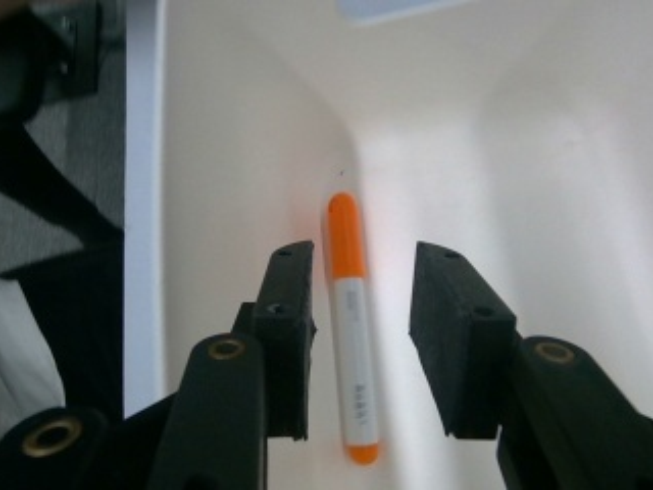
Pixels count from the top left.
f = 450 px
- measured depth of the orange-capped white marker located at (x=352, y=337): 21.8 centimetres
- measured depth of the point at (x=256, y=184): 17.7 centimetres
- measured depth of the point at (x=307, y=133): 22.4 centimetres
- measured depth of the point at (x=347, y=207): 23.7 centimetres
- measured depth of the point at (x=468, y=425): 7.8 centimetres
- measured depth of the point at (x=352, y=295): 22.4 centimetres
